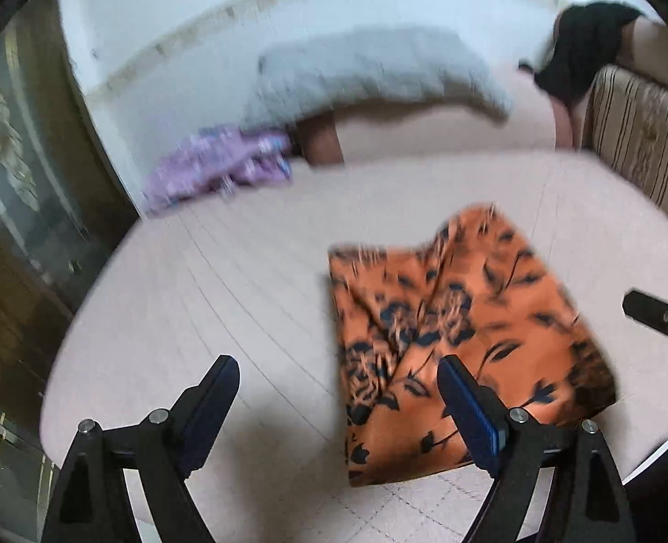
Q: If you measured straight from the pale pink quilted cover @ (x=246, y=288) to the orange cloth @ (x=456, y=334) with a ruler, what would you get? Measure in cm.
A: 27.3 cm
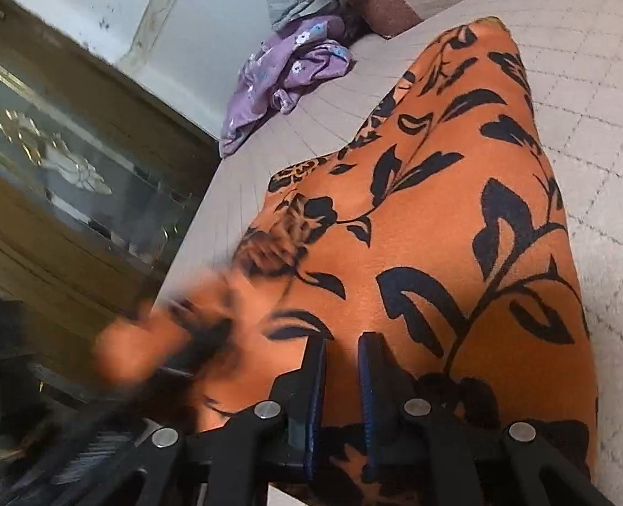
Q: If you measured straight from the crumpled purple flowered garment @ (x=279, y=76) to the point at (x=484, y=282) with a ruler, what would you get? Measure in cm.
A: 55.8 cm
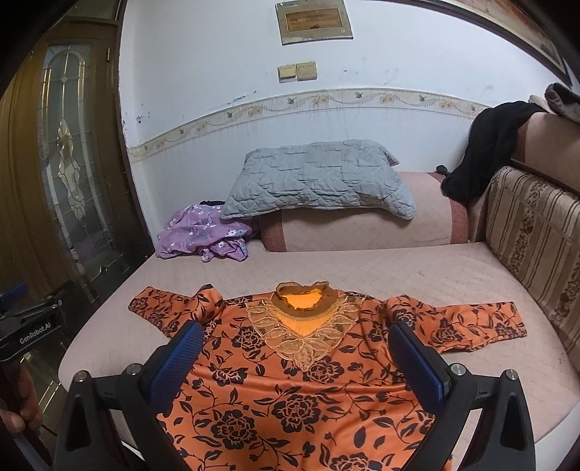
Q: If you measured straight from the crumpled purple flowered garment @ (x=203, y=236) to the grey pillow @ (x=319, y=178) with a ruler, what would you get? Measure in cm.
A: 44.1 cm
